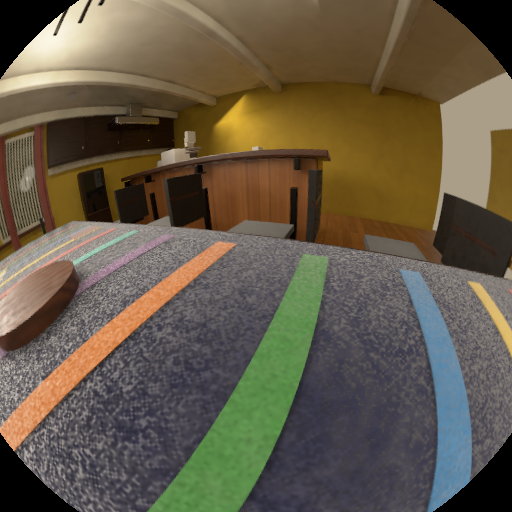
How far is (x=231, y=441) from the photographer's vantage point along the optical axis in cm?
12.5

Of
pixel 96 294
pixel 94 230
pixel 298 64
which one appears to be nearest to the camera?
pixel 96 294

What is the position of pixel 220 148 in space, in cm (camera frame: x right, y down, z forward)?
(-89.8, -272.0, 415.3)

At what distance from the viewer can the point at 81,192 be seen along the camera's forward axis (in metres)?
2.430

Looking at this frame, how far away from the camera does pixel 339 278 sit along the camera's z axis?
0.392 m

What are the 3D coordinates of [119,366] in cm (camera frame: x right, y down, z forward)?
(-20.8, 16.8, 19.7)

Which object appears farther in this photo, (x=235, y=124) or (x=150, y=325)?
(x=235, y=124)

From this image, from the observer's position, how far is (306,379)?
19.6 centimetres

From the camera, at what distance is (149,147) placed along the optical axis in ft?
12.224

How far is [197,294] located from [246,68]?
3.923 m

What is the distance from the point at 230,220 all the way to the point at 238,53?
2.515 metres

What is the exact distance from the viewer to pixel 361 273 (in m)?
0.403

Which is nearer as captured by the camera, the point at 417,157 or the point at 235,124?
the point at 417,157

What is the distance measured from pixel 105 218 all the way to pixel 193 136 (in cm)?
261.0

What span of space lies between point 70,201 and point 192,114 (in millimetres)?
3812

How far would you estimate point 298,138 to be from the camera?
11.101 feet

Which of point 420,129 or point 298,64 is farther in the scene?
point 420,129

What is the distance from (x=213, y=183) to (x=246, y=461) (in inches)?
103.90

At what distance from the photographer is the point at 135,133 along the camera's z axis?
10.462ft

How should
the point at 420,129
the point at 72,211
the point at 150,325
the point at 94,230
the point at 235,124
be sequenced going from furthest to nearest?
the point at 235,124 → the point at 72,211 → the point at 420,129 → the point at 94,230 → the point at 150,325

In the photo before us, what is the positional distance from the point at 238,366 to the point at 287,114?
4428mm

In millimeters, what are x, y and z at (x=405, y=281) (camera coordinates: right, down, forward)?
(359, 61, 348)

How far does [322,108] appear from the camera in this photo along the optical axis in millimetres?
2862
